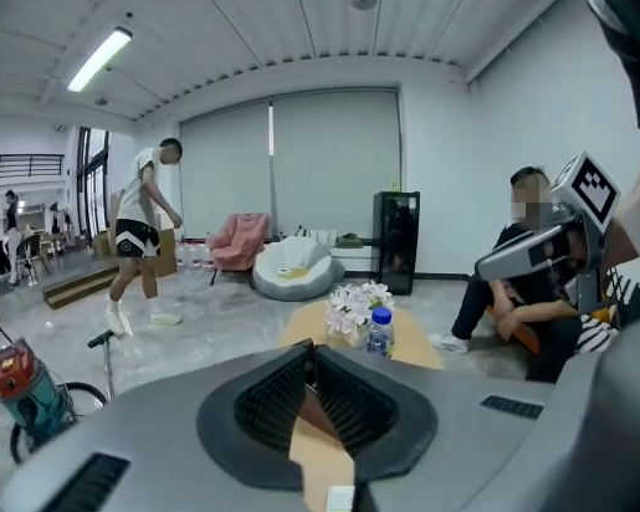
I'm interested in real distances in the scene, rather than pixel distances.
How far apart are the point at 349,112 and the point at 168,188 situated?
9.697 ft

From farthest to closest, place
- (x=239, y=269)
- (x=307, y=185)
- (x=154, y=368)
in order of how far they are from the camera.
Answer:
1. (x=307, y=185)
2. (x=239, y=269)
3. (x=154, y=368)

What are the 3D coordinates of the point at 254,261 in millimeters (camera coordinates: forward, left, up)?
(2026, 731, -63)

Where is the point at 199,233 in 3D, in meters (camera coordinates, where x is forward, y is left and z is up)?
(2.747, 1.965, 0.379)

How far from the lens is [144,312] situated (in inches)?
54.80

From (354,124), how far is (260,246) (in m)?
2.001

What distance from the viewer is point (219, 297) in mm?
1834

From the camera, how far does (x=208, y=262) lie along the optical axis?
2.409 m

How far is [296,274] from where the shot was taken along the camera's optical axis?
1.973 metres

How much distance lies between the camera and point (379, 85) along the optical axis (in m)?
1.922

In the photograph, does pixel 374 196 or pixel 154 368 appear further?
pixel 374 196

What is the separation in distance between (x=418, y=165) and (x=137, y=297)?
3.716m

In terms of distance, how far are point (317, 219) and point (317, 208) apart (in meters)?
0.150

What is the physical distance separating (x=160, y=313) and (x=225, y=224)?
4.778 feet

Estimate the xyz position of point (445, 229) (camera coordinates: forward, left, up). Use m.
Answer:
(2.142, -1.586, 0.337)

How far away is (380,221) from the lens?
176.6cm

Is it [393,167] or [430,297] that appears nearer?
[430,297]

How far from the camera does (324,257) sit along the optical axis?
206.3 cm

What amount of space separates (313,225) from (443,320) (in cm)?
185.6

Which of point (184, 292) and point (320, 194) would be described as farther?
point (320, 194)

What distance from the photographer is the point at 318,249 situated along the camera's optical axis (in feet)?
7.199

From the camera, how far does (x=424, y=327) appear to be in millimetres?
1363

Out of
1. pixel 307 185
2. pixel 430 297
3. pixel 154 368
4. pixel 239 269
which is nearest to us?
pixel 154 368
